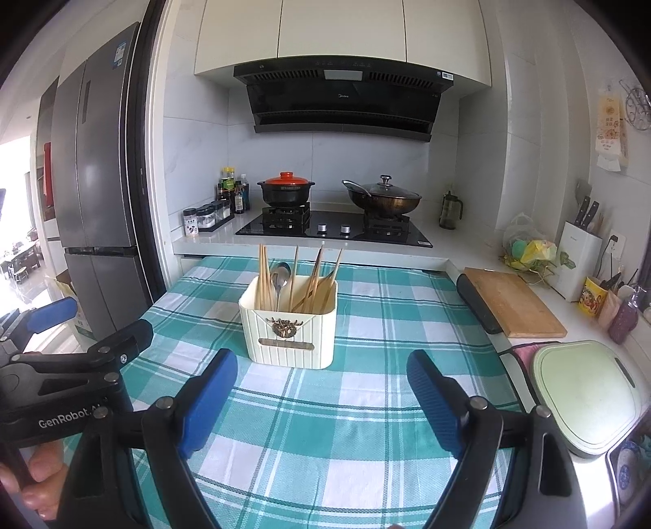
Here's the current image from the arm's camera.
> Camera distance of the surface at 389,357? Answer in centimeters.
46.2 cm.
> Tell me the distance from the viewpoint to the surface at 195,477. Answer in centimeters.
22.9 cm.
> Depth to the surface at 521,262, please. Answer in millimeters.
662 mm.
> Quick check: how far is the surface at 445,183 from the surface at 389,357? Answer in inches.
44.2 in.
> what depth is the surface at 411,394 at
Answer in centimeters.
38.0 cm.
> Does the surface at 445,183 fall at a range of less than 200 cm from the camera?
Yep.
